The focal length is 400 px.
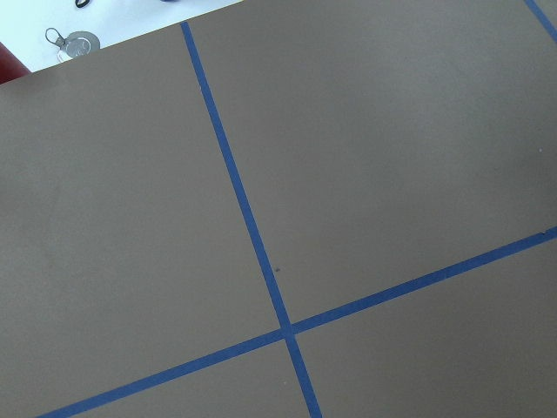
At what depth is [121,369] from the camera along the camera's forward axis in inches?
15.45

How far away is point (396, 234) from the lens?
1.352ft

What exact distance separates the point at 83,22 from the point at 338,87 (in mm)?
457

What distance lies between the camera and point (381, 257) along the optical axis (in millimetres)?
407

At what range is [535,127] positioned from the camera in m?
0.44

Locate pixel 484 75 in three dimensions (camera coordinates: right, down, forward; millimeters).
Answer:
(235, -155, 461)

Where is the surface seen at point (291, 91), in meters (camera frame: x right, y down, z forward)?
(0.016, -0.140, 0.474)

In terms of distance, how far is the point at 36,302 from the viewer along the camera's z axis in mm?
420

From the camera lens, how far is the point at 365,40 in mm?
487

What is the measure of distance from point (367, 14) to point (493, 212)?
0.28 metres

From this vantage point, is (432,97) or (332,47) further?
(332,47)

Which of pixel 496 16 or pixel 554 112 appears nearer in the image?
pixel 554 112

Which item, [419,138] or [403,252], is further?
[419,138]

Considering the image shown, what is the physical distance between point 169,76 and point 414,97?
0.958 ft

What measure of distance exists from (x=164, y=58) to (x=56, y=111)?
147 mm

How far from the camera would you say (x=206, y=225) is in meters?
0.43

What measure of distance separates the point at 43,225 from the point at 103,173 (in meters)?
0.09

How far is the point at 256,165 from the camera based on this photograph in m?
0.45

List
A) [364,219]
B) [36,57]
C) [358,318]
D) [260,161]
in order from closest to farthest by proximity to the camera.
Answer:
[358,318] < [364,219] < [260,161] < [36,57]

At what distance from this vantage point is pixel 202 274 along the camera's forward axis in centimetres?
41.5

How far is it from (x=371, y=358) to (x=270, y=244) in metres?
0.15

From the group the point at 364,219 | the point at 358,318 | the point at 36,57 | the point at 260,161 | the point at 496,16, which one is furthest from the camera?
the point at 36,57

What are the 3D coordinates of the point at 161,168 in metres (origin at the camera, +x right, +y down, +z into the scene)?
(-0.132, -0.048, 0.456)
